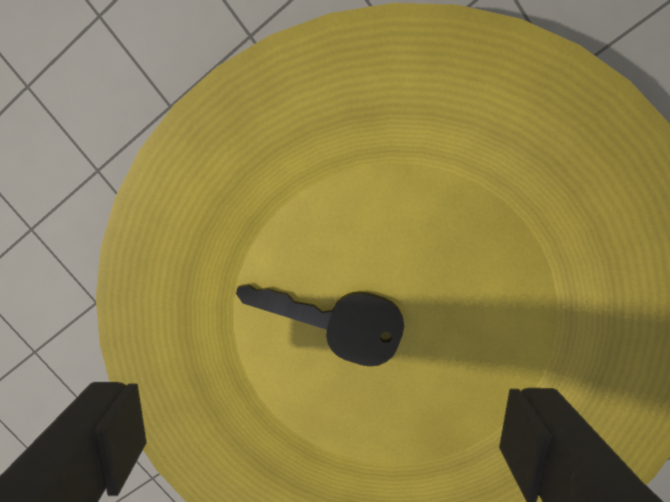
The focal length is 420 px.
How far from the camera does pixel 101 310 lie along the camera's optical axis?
5.20 inches

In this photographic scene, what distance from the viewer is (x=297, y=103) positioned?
0.391 feet

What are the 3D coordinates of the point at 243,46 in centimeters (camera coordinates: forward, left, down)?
(12.8, 2.8, -6.2)

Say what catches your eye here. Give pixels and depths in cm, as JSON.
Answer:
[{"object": "key", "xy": [341, 323], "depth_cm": 13.9}, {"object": "plate", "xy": [429, 215], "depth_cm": 13.3}]

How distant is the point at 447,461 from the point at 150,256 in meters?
0.124

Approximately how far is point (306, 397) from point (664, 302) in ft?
0.378

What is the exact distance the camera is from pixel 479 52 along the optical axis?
112mm

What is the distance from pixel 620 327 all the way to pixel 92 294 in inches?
6.88

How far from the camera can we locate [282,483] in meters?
0.151

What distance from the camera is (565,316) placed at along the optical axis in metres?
0.138

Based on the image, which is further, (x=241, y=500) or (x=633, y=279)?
(x=241, y=500)

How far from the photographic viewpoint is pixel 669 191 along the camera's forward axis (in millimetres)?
118

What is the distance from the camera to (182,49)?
0.129 metres

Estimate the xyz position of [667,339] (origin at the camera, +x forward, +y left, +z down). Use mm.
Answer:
(129, -99, 26)

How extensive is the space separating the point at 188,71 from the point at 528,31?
97 millimetres

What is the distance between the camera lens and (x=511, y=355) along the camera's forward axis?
14.3cm
